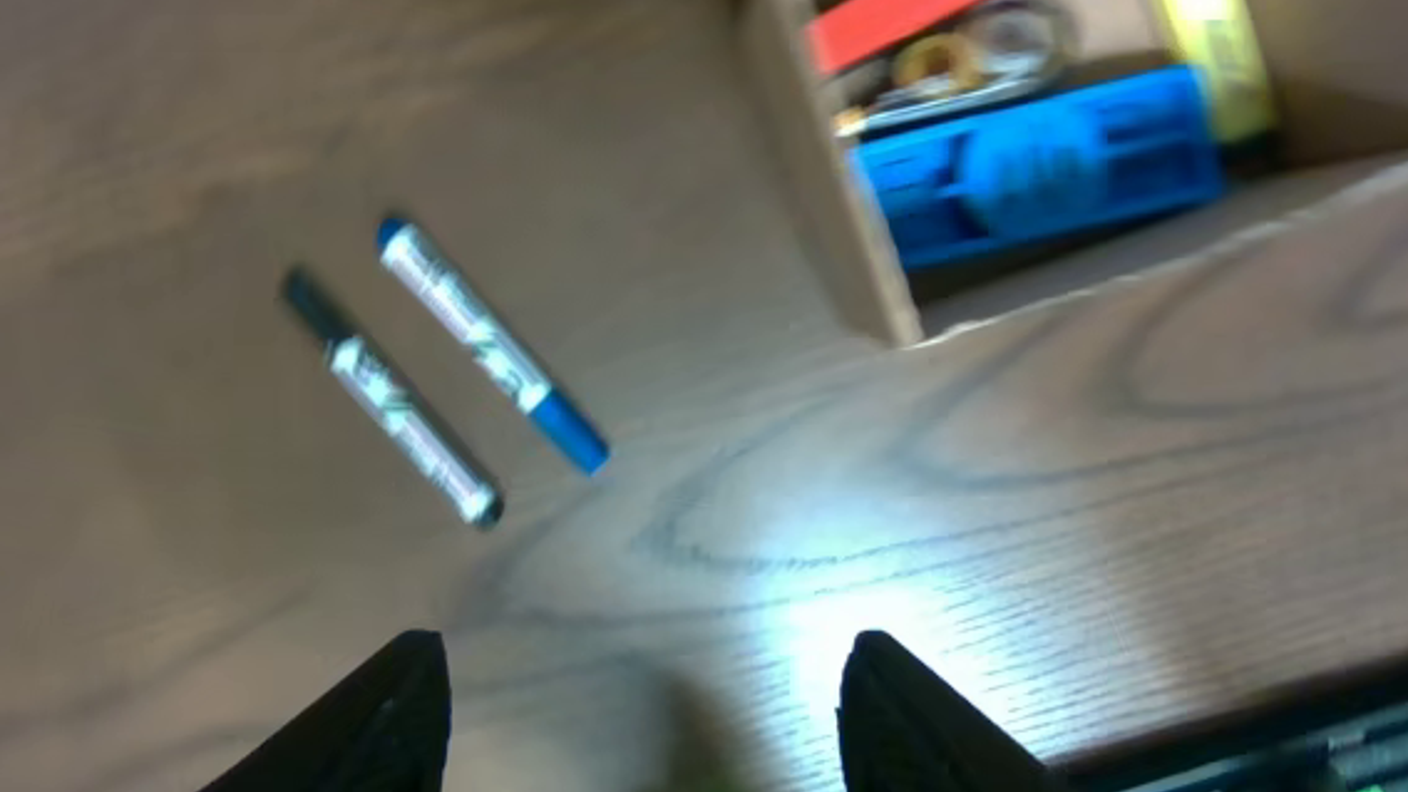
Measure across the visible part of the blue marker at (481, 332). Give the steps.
Real size ≈ 13.8 cm
Opposite edges: (382, 226), (602, 462)
Apparent size = √((602 − 382)² + (462 − 226)²) = 323 px
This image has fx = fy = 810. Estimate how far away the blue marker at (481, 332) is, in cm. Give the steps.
Distance = focal length × real size / apparent size = 810 × 13.8 / 323 = 34.6 cm
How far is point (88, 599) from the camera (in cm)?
38.8
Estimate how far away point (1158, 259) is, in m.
0.243
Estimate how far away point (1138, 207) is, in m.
0.305
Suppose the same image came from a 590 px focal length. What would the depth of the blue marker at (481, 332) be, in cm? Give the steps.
Distance = focal length × real size / apparent size = 590 × 13.8 / 323 = 25.2 cm
